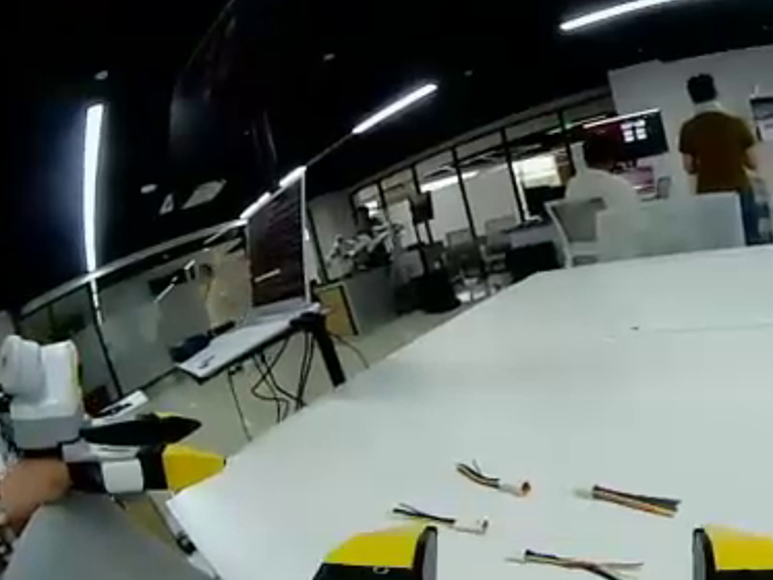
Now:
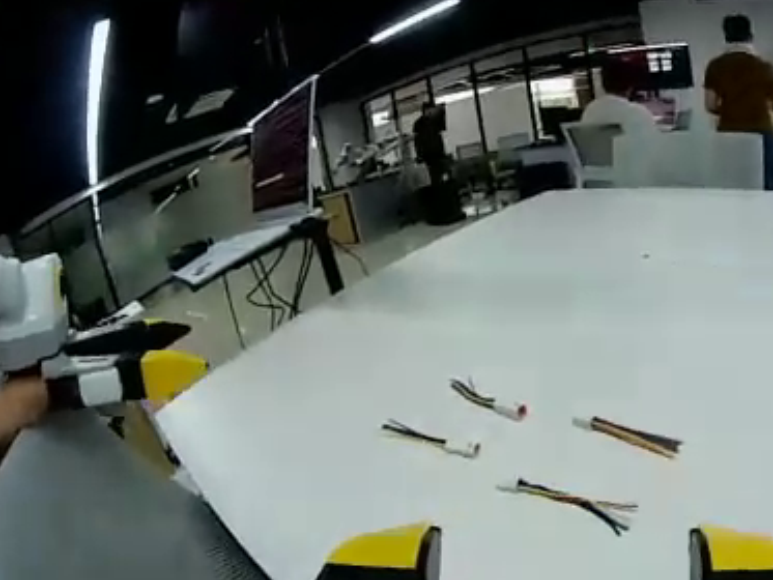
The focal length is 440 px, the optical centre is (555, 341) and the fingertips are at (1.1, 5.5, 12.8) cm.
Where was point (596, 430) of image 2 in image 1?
[597, 499]
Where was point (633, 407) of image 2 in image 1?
[632, 472]
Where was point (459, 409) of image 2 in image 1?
[465, 490]
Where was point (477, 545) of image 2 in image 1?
out of view
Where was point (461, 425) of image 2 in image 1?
[468, 505]
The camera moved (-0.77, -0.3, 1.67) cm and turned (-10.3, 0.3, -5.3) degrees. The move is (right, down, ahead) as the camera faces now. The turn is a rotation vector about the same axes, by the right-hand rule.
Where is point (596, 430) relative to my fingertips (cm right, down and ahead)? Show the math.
Match in image 1: (597, 499)
Lens distortion: too large to triangulate
Estimated depth ≈ 31.0 cm
Right of the camera ≈ 3.0 cm
Down from the camera ≈ 6.4 cm
From the fingertips = (right, down, depth) - fingertips = (3.0, 6.4, 31.0) - (1.1, 5.5, 12.8) = (1.9, 0.9, 18.2) cm
Between the fingers? no
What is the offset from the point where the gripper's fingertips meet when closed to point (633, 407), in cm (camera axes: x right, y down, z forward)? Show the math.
Match in image 1: (632, 472)
Lens distortion: too large to triangulate
Estimated depth ≈ 32.8 cm
Right of the camera = (x - centre x) × depth / focal length = (633 - 555) × 32.8 / 440 = 5.8 cm
Down from the camera = (y - centre y) × depth / focal length = (407 - 341) × 32.8 / 440 = 4.9 cm
From the fingertips = (right, down, depth) - fingertips = (5.8, 4.9, 32.8) - (1.1, 5.5, 12.8) = (4.7, -0.6, 20.0) cm
Between the fingers? no
